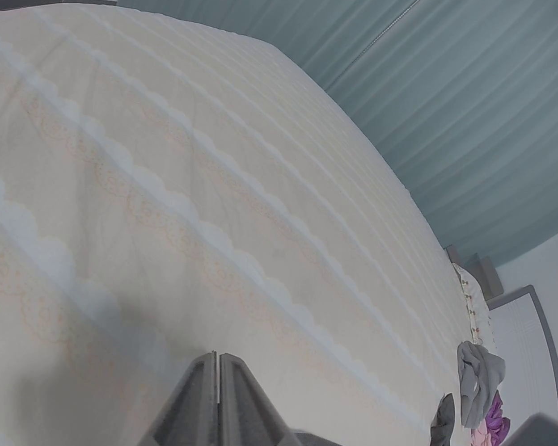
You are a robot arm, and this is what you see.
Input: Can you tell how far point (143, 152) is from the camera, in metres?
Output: Approx. 0.135 m.
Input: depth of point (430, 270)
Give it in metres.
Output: Approx. 0.620 m.
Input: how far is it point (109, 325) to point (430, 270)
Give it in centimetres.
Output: Approx. 74.9 cm.
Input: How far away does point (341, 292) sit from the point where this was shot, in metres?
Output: Approx. 0.214 m.
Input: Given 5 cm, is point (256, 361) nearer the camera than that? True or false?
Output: False.
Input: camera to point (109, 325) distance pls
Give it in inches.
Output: Approx. 2.9 in.
